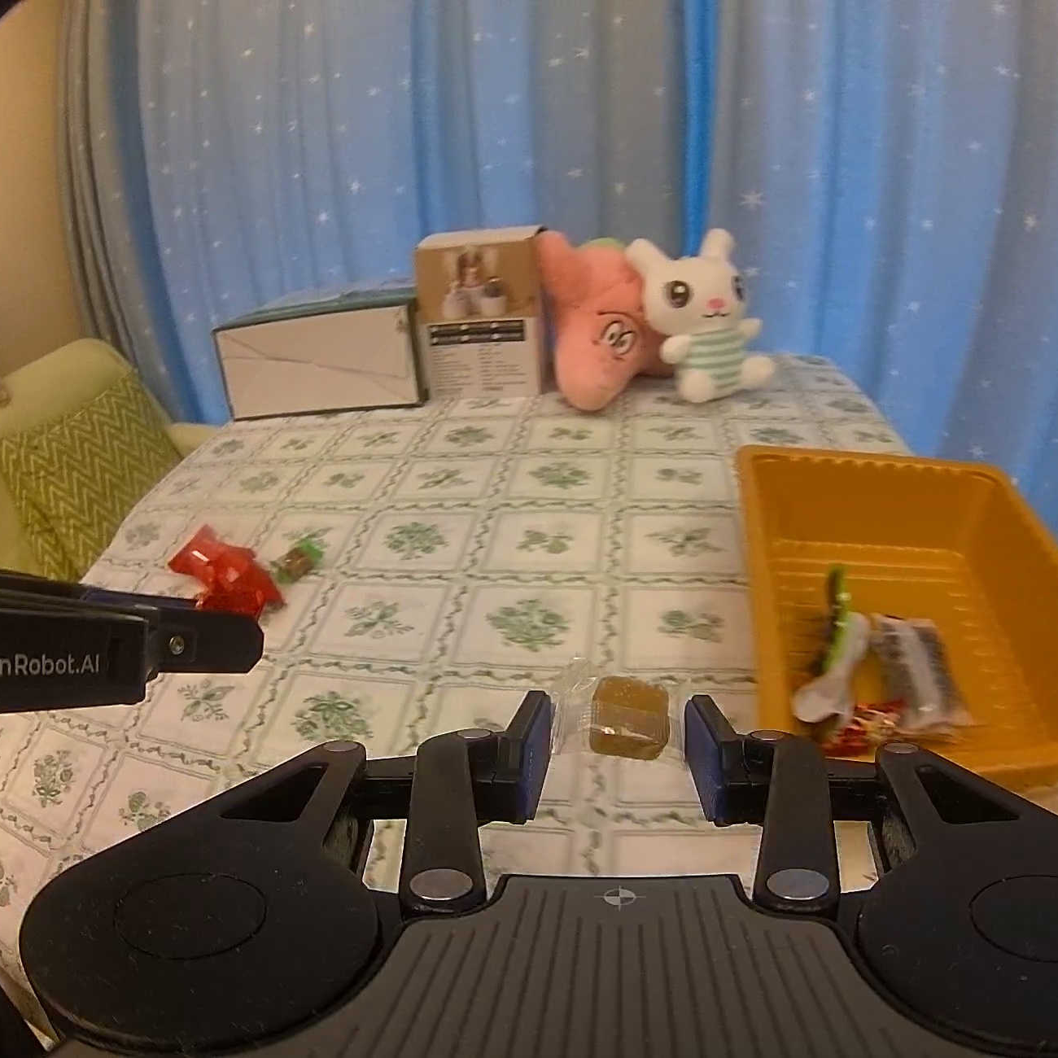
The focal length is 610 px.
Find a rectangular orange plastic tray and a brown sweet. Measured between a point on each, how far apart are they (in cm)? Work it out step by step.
Rectangular orange plastic tray: at (943, 541), depth: about 42.7 cm
Brown sweet: at (631, 710), depth: about 14.2 cm
Gap across the image: about 25.5 cm
Depth gap = 42.7 - 14.2 = 28.5 cm
Total distance = sqrt(gap across the image^2 + depth gap^2) = sqrt(25.5^2 + 28.5^2) = 38.2 cm
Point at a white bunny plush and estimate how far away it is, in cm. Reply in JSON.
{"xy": [694, 299], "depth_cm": 58.5}
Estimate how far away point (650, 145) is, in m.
0.661
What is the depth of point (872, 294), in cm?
77.9
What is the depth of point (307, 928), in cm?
4.6
